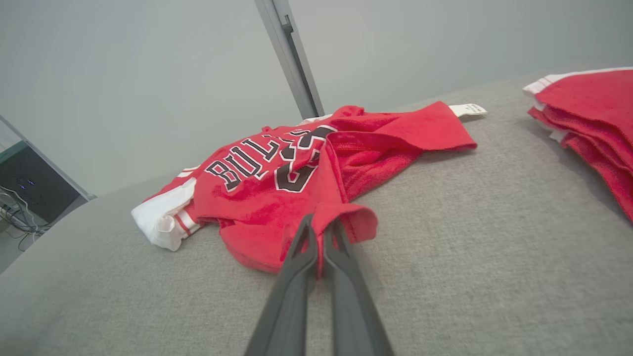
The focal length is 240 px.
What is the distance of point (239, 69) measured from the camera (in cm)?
61.7

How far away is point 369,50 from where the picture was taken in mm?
563

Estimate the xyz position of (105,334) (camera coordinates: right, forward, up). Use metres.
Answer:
(-0.175, 0.195, -0.114)

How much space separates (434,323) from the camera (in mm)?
126

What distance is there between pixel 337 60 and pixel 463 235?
560 mm

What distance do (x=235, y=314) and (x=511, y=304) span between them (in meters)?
0.16

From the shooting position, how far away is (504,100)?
267 mm

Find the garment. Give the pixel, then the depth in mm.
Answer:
[276,182], 252 mm

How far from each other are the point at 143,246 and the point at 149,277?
0.193 feet

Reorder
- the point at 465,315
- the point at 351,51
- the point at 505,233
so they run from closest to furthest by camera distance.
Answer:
the point at 465,315 < the point at 505,233 < the point at 351,51

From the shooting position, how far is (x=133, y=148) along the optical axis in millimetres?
796

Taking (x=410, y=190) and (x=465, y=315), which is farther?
(x=410, y=190)

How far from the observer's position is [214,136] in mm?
748

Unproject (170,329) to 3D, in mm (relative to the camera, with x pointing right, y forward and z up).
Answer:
(-107, 178, -97)

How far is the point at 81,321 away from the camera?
0.22 m

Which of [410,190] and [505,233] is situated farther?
[410,190]

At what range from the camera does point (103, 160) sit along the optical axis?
33.02 inches

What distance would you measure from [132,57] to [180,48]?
13.9 cm
